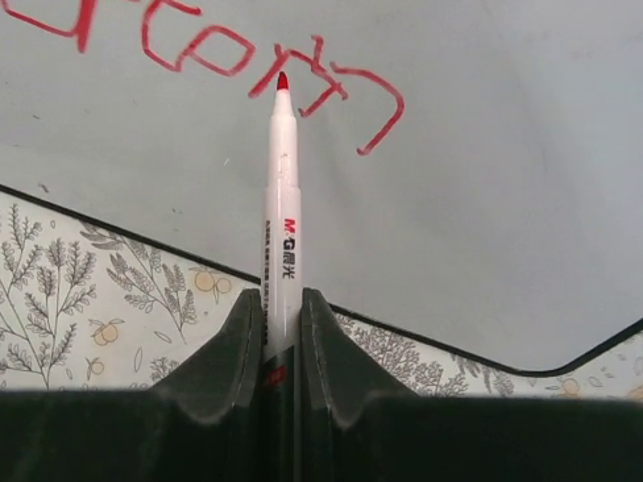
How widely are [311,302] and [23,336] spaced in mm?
226

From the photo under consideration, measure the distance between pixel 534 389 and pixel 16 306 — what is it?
29.5 centimetres

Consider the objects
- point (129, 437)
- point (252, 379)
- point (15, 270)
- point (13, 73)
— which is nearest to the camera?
point (129, 437)

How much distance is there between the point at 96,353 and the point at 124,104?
0.480 feet

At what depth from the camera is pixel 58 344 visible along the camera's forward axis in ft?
0.914

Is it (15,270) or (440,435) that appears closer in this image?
(440,435)

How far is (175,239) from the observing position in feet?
0.908

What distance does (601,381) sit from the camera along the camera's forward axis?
304 mm

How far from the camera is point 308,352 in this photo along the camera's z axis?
0.095 metres

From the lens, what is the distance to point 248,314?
11.7cm

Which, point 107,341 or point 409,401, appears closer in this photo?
point 409,401

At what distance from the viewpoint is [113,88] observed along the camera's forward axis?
200 millimetres

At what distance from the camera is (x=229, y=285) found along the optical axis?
28.8 cm

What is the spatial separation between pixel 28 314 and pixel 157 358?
7.6cm

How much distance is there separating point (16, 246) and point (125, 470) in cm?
29.6

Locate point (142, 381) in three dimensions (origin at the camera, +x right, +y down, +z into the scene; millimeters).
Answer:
(-99, 78, 282)

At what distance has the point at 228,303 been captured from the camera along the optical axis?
0.287m

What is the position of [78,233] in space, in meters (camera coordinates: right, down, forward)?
(-0.136, -0.004, 0.281)

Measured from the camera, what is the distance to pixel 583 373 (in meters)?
0.304

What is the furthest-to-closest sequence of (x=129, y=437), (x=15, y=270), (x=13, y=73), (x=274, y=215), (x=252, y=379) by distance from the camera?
(x=15, y=270)
(x=13, y=73)
(x=274, y=215)
(x=252, y=379)
(x=129, y=437)

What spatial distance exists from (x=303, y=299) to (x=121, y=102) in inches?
5.13

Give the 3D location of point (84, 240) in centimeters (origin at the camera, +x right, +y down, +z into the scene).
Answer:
(-13.2, 0.0, 28.1)

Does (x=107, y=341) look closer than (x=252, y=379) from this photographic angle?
No
